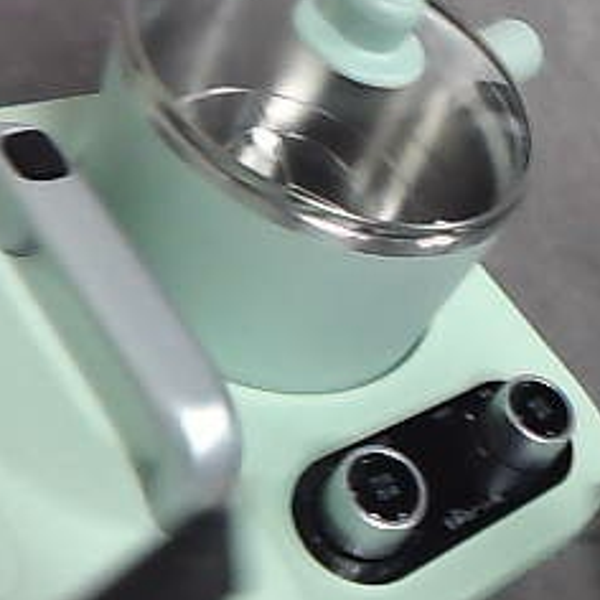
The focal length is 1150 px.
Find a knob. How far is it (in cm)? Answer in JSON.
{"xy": [372, 499], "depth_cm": 38.2}
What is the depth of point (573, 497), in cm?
44.4
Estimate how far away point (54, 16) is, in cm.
59.4
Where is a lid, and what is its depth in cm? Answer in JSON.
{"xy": [298, 67], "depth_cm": 41.9}
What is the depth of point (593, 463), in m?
0.460
